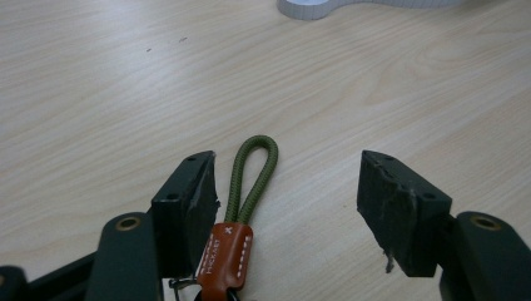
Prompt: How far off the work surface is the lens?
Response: 15.8 cm

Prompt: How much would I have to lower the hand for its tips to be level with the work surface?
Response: 5.9 cm

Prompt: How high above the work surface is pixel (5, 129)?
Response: 0.0 cm

